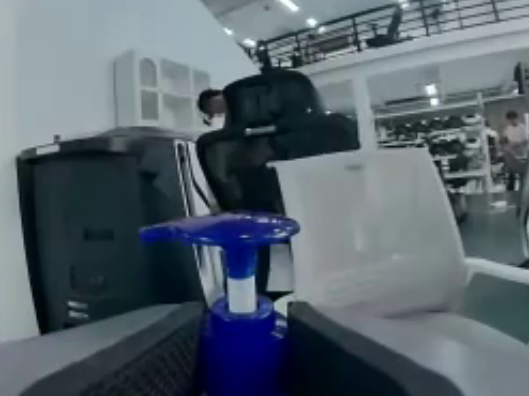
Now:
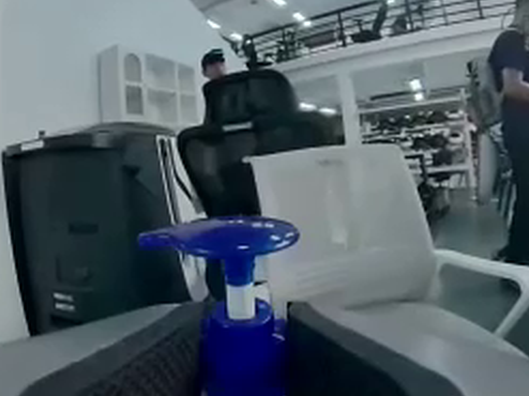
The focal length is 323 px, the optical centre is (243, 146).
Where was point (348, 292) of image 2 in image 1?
[378, 302]
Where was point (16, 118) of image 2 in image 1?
[31, 123]
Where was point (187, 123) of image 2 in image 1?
[204, 127]
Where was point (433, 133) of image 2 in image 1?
[449, 139]
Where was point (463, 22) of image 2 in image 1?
[478, 25]
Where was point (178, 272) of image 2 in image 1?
[195, 281]
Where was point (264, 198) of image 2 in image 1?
[290, 204]
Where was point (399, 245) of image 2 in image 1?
[425, 252]
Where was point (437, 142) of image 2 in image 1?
[454, 147]
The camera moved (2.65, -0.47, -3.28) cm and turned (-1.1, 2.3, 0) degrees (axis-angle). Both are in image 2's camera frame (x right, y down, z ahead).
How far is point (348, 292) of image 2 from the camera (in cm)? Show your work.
Match in image 1: (378, 302)
Lens distortion: too large to triangulate
Depth by eye ≈ 78.2 cm
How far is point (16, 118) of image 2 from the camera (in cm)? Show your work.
Match in image 1: (31, 123)
Lens distortion: too large to triangulate
Depth by eye ≈ 191.9 cm
